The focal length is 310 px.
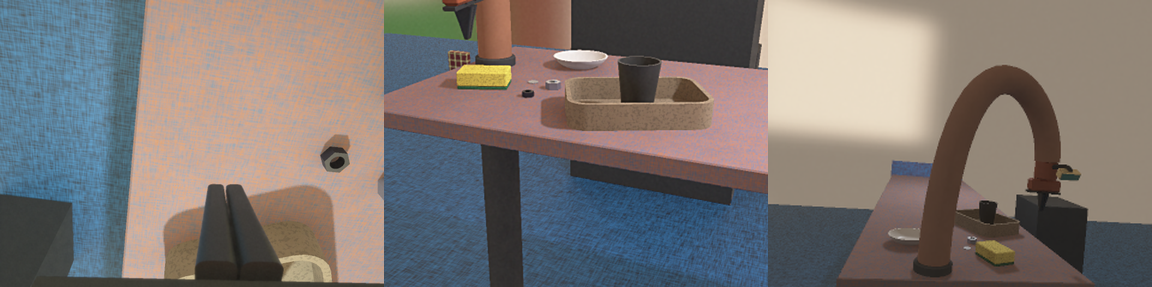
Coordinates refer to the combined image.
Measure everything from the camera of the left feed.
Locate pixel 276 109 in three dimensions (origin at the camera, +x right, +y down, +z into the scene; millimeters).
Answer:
(67, -27, 243)

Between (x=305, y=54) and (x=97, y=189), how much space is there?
4.429 ft

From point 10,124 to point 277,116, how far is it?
4.274 ft

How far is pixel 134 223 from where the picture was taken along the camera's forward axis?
11.92 inches

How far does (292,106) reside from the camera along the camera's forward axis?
242 millimetres

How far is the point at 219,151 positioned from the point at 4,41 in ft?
3.770

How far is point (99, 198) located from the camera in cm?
145.9

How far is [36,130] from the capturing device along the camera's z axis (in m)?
1.275

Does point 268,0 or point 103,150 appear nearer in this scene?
point 268,0

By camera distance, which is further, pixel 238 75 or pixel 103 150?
pixel 103 150

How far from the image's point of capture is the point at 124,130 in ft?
4.198

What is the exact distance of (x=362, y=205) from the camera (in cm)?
29.4

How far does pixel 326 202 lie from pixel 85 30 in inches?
40.98

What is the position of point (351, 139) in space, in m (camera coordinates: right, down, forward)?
(0.134, -0.003, 0.257)

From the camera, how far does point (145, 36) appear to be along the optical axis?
0.703 feet

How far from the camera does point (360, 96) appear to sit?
0.781 feet

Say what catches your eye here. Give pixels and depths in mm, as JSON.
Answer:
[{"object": "nut", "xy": [336, 164], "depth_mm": 264}]

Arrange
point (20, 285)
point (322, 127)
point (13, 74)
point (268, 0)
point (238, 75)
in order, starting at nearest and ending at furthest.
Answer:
point (268, 0) → point (238, 75) → point (322, 127) → point (20, 285) → point (13, 74)
